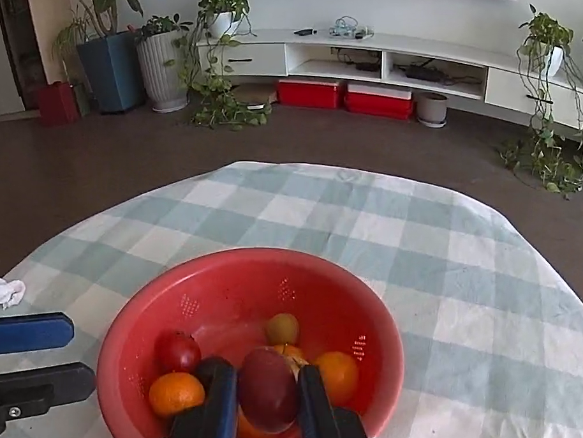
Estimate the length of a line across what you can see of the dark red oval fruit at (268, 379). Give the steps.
Physical span ≈ 2.7 cm
Edges: (268, 347), (268, 433)
Span in the image = 433 - 347 = 86 px
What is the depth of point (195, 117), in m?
1.98
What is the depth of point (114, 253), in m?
0.41
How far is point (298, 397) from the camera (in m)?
0.11
